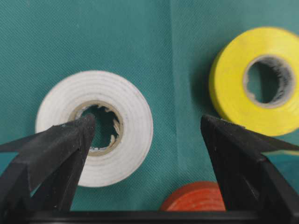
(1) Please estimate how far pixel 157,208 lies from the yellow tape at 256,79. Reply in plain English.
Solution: Estimated: 4.7 inches.
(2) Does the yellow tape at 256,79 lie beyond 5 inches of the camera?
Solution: Yes
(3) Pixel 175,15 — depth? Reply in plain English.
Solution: About 8.6 inches from the camera.
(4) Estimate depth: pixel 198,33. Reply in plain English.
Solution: Maybe 8.6 inches.
